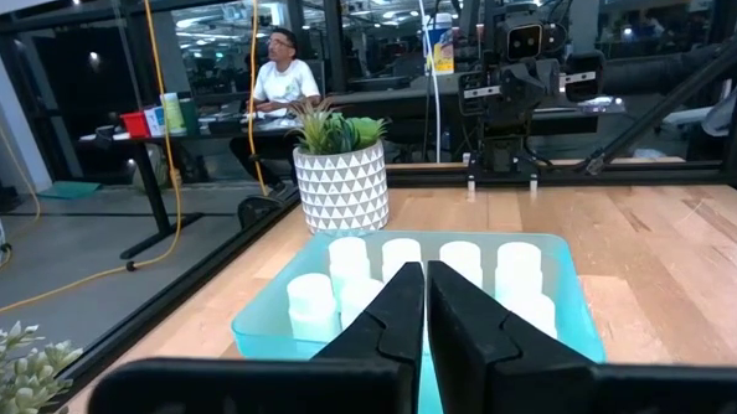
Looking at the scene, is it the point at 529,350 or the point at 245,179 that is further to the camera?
the point at 245,179

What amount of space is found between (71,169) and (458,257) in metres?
4.597

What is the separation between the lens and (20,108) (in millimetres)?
3714

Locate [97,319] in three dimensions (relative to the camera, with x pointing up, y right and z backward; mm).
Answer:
(-537, -1295, -1930)

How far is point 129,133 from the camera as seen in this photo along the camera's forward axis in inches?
88.12

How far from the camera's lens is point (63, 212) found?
142.53 inches

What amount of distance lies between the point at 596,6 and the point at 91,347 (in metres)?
3.423

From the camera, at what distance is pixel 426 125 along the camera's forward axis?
3.478ft

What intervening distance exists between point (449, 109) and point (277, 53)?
1.937 meters

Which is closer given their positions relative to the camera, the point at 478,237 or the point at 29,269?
the point at 478,237

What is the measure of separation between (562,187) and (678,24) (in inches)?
118.36

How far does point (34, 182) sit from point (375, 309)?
4871mm

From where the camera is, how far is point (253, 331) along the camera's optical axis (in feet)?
1.010

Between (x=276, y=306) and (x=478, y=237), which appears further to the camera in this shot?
(x=478, y=237)

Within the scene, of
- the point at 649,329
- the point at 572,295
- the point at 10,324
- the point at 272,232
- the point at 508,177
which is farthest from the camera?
the point at 10,324

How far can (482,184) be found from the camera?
0.726 m

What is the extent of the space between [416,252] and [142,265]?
8.224 feet

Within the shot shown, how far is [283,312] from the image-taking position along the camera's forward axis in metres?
0.345

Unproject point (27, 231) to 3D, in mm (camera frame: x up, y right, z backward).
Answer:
(-195, -2738, -3266)

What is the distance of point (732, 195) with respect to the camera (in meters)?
0.586

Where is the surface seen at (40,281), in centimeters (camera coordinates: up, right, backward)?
(-44.1, -192.5, -237.9)

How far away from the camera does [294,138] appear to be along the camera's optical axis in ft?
6.593

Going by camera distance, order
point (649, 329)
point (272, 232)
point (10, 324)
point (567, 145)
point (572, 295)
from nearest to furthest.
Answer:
point (572, 295), point (649, 329), point (272, 232), point (567, 145), point (10, 324)
